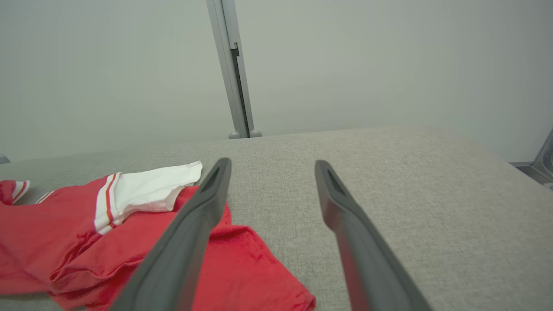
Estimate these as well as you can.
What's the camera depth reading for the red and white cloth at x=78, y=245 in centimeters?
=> 16
